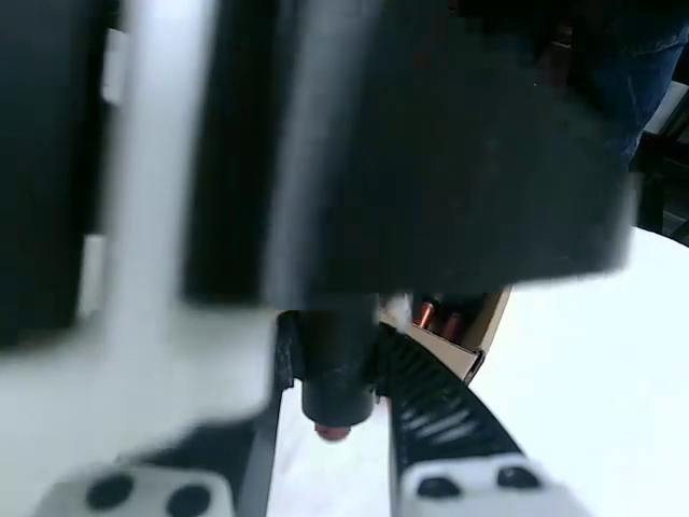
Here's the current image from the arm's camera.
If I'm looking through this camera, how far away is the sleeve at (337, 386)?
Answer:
121 millimeters
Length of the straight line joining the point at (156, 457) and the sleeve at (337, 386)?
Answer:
50 millimeters
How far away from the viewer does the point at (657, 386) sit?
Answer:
287 millimeters
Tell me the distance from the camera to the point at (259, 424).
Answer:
92 millimeters
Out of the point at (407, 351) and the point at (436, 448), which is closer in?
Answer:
the point at (436, 448)
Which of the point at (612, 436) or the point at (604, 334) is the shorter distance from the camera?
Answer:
the point at (612, 436)
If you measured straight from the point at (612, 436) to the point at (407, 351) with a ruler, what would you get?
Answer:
204 millimeters
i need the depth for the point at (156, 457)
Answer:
80 millimeters
